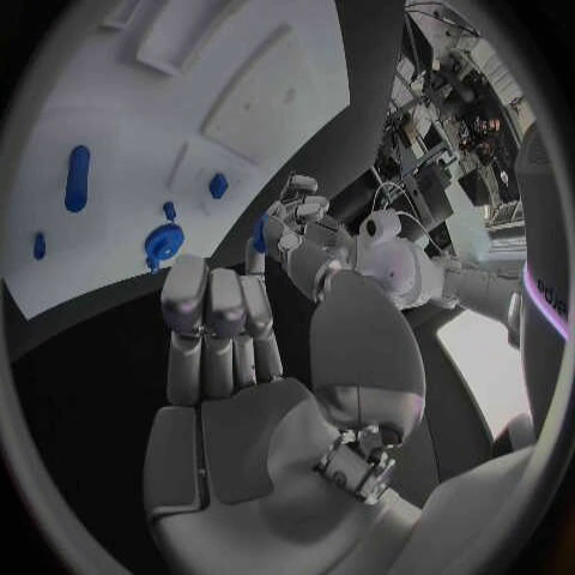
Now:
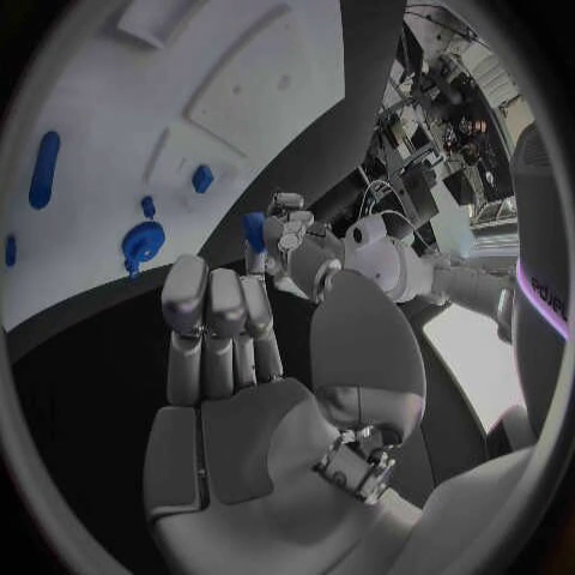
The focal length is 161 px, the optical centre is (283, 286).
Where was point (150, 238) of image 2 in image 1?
[170, 239]
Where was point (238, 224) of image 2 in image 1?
[252, 226]
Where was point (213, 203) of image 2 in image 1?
[228, 206]
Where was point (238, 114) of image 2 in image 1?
[249, 128]
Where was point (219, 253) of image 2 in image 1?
[233, 253]
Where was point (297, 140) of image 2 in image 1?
[306, 147]
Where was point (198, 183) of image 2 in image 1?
[214, 190]
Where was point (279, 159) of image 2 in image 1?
[289, 165]
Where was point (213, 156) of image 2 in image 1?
[228, 165]
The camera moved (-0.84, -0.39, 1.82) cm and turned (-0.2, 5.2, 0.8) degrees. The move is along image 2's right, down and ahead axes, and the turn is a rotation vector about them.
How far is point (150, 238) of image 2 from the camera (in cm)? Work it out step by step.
In image 1: (170, 239)
Lens distortion: too large to triangulate
Depth ≈ 16.5 cm
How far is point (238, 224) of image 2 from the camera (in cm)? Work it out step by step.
In image 1: (252, 226)
Lens distortion: too large to triangulate
Depth ≈ 38.0 cm
